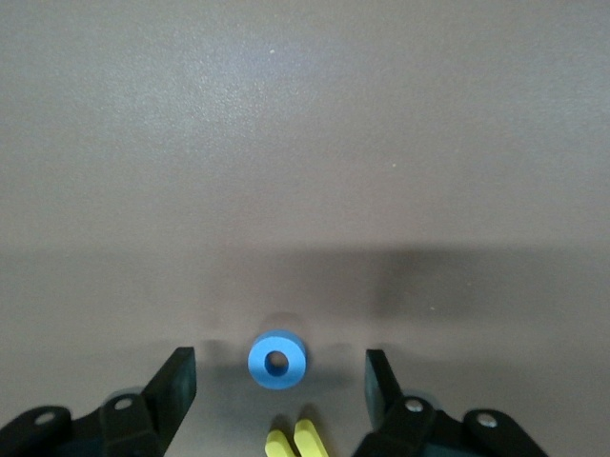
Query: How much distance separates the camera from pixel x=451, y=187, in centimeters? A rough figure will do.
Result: Depth: 15 cm.
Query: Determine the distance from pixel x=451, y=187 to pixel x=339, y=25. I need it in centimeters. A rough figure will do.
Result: That's roughly 8 cm.
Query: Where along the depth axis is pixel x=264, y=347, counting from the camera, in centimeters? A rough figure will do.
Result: Maybe 16 cm.
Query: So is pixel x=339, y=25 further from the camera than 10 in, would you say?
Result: no
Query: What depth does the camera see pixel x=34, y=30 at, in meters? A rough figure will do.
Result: The camera is 0.15 m from pixel x=34, y=30.
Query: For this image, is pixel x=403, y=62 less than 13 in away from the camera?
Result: yes
